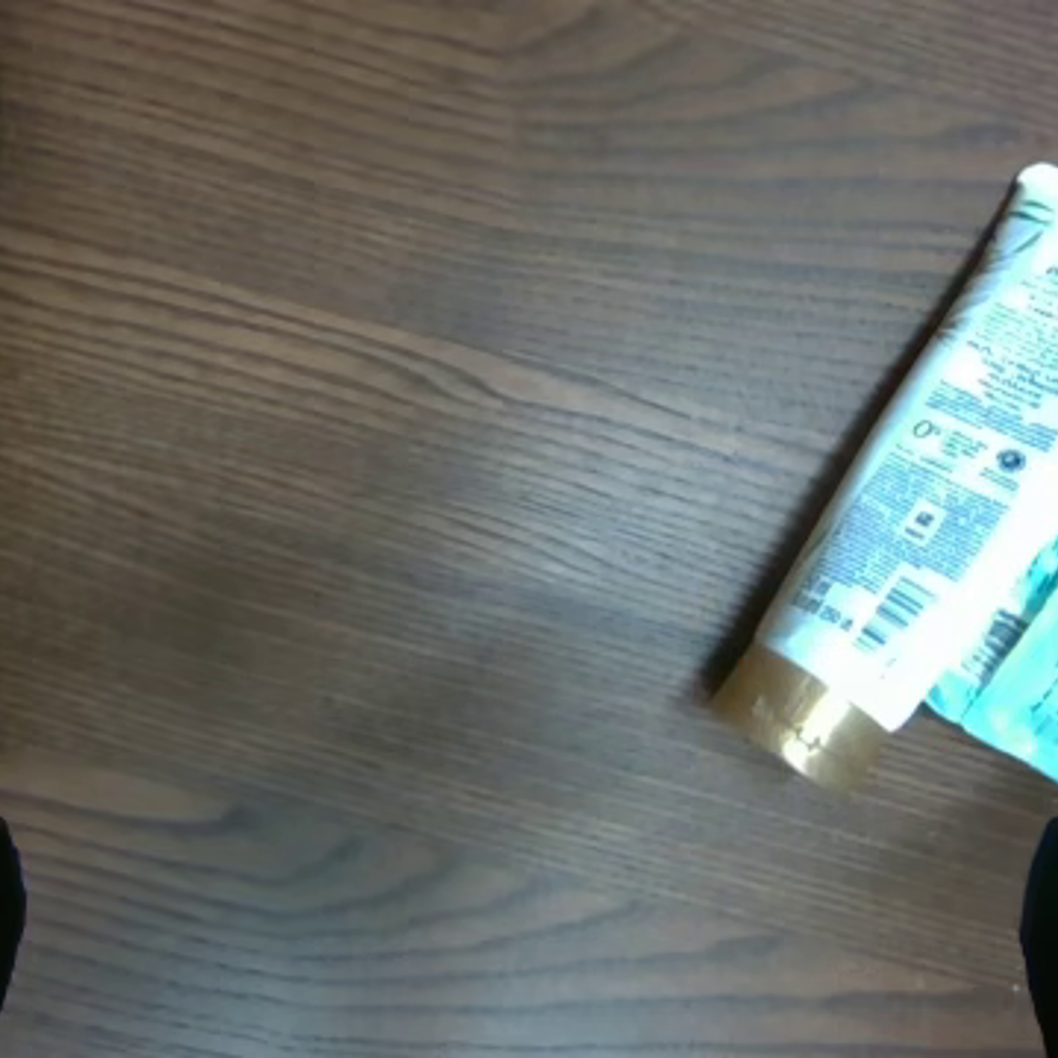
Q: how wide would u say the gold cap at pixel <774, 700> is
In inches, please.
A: ~0.9 in
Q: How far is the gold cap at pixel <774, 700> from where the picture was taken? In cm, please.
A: ~27.8 cm
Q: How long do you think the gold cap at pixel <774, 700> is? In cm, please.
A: ~4.6 cm
